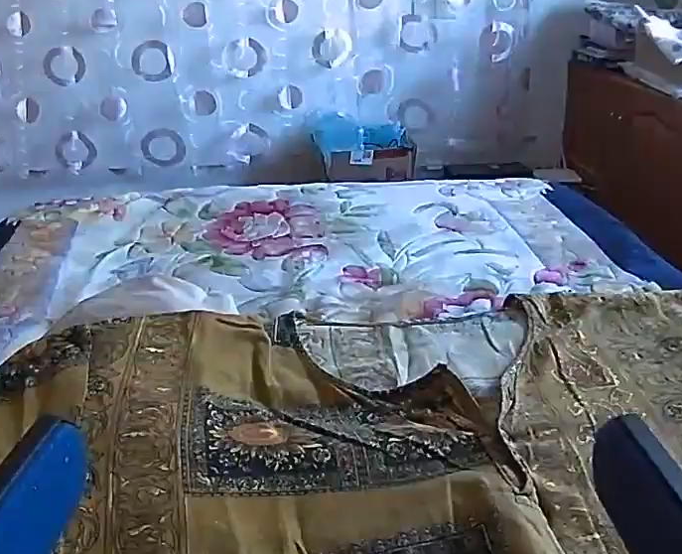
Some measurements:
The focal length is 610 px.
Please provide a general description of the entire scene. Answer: A patterned brown garment is spread out in front of a gripper with two blue fingers, with a white floral cloth covering the surface beyond it. In the background there is a pale curtain decorated with circles and rings, a box topped with blue plastic, and a brown wooden piece of furniture on the right with items piled on top.
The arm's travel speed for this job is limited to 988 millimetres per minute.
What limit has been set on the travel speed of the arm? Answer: The travel speed of the arm is limited to 988 millimetres per minute.
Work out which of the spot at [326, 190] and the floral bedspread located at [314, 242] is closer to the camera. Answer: The floral bedspread located at [314, 242]
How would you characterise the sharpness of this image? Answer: Somewhat soft, with smeared fine detail.
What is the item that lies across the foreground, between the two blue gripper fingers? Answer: It is a brown and gold patterned garment with an open neckline.
